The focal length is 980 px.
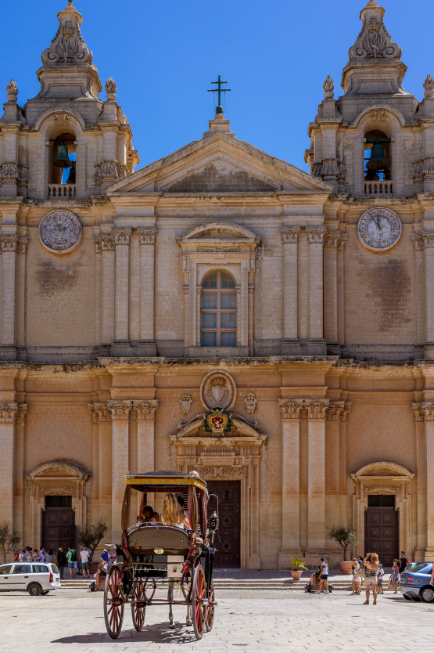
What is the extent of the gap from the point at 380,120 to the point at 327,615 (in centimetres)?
2291

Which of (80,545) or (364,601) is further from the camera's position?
(80,545)

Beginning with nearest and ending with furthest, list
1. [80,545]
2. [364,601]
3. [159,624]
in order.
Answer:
1. [159,624]
2. [364,601]
3. [80,545]

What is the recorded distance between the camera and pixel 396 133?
4011 cm

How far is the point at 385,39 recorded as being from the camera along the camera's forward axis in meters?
42.0

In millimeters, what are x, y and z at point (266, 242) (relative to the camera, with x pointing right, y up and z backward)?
(1915, 3268, -38212)

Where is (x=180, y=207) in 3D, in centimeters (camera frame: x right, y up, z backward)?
(-144, 465, -3855)

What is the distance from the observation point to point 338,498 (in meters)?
37.2

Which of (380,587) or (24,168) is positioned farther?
(24,168)

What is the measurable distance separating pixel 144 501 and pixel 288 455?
17.3 metres

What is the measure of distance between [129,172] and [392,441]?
56.2 ft

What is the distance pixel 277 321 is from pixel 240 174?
6048 mm

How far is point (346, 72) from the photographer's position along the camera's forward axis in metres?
41.8

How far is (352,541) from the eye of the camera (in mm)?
36035

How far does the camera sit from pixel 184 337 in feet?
124

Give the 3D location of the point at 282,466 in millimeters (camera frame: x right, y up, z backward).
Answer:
(2445, -5194, -36615)

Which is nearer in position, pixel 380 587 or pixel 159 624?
pixel 159 624

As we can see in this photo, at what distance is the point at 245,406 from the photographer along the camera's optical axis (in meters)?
37.2

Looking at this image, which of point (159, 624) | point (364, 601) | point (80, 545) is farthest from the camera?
point (80, 545)

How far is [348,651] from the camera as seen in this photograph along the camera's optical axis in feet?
55.0

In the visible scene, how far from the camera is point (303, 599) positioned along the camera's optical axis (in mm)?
29594

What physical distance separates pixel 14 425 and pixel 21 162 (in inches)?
427

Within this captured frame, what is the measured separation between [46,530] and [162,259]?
453 inches
